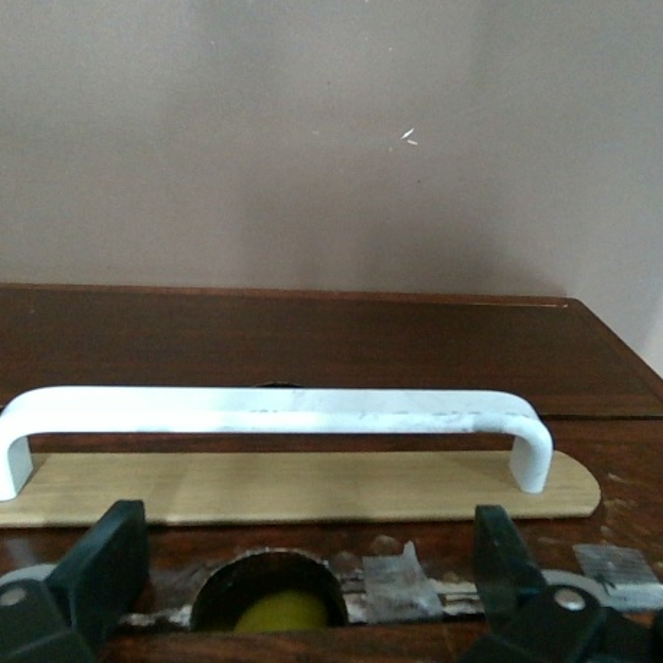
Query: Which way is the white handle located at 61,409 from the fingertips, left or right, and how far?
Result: left: 6.6 centimetres
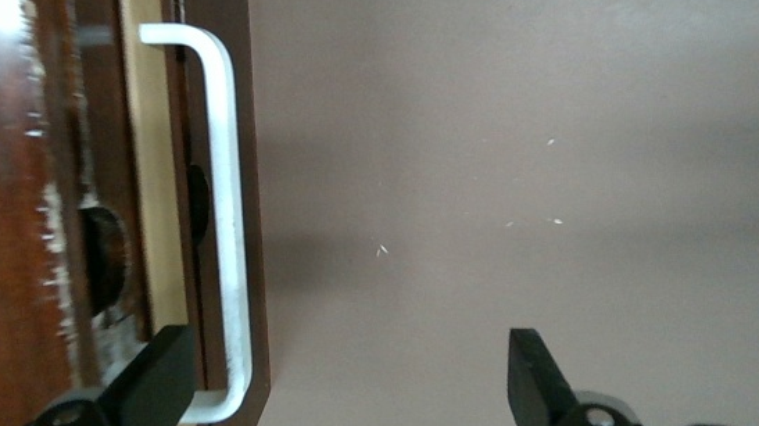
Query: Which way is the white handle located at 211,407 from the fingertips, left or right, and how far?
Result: left: 6.2 centimetres
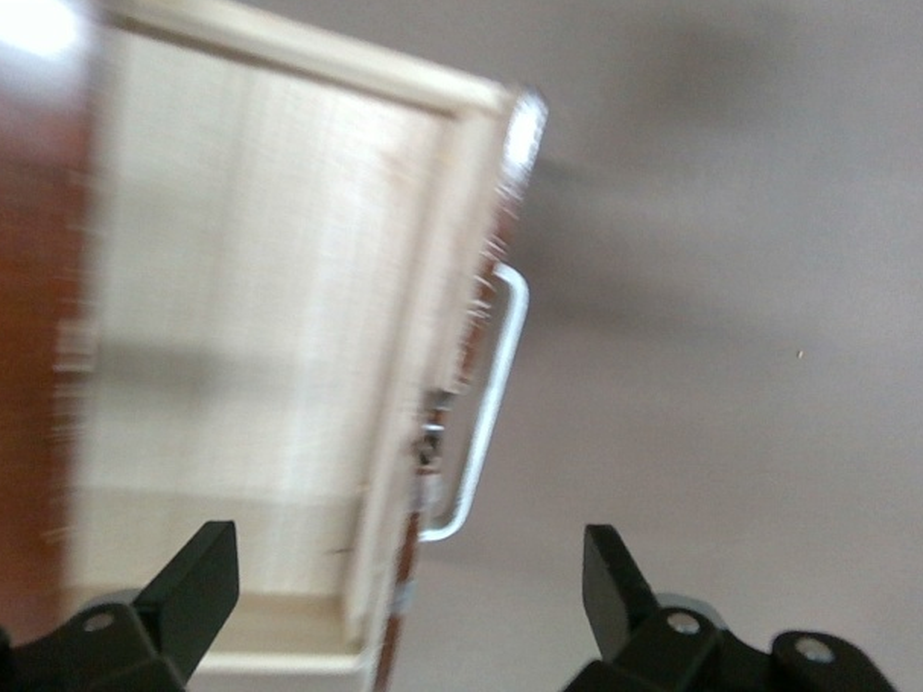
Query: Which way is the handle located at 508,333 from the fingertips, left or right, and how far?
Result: right: 5.9 centimetres
